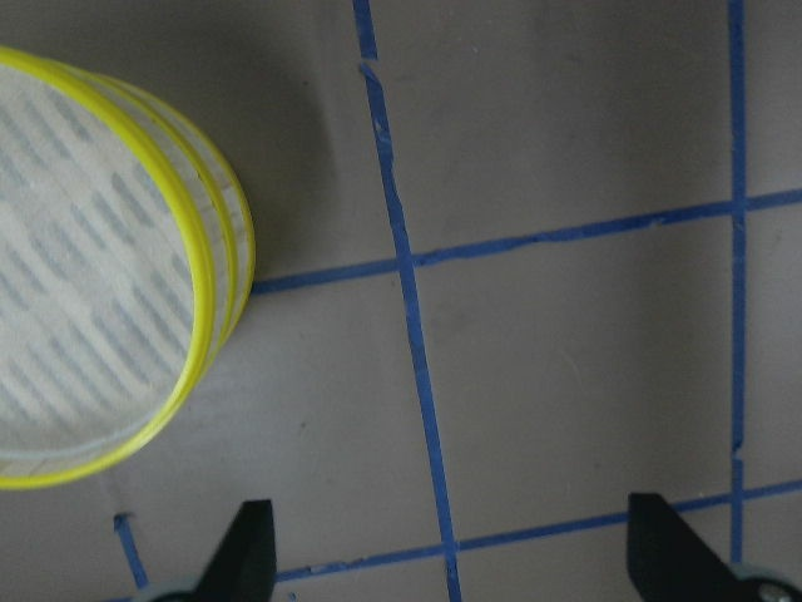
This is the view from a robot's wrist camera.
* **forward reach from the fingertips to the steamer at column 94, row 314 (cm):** 16.0
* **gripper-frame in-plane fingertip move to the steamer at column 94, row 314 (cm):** 18.1 left / 3.7 up
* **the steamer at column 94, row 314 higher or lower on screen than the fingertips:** higher
